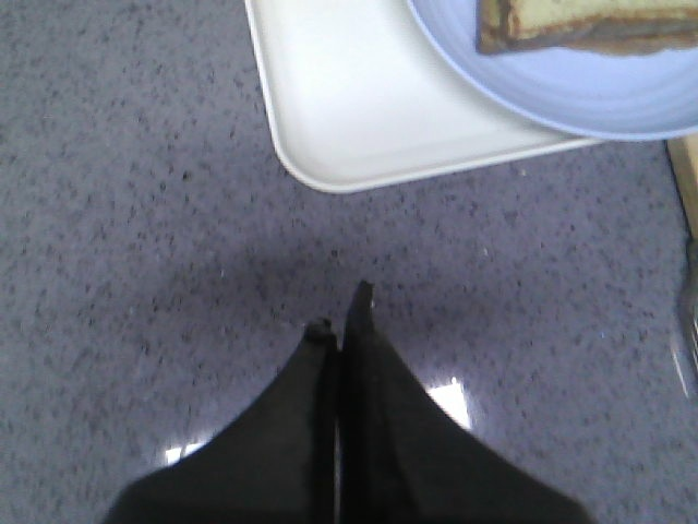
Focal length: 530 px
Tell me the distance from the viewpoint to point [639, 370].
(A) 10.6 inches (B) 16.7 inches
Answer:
A
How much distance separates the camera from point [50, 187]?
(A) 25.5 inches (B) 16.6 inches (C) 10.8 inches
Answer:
C
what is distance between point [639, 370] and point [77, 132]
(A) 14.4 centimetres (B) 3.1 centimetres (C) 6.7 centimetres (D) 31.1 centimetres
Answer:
D
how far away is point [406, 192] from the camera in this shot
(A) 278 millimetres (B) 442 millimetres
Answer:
A
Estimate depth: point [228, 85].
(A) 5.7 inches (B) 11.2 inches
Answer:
B
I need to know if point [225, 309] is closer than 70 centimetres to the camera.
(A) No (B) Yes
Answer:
B
